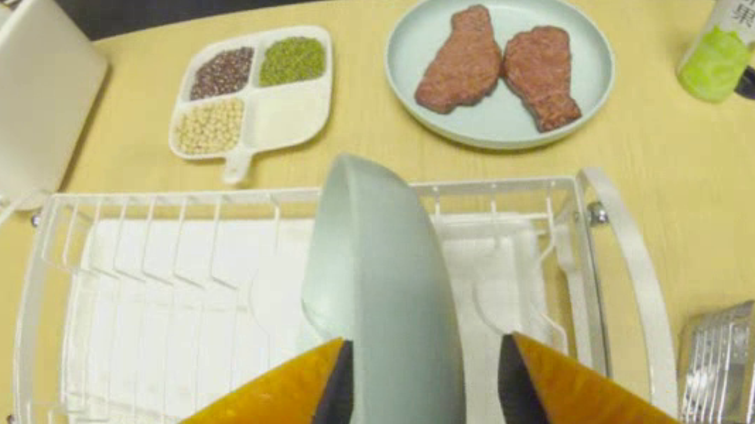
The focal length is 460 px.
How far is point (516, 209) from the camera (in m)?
0.344
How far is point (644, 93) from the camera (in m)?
0.413
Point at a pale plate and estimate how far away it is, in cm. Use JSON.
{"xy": [489, 125], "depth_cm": 39.0}
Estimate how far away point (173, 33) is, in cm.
51.2
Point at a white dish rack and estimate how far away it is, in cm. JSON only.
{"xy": [163, 308], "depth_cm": 29.7}
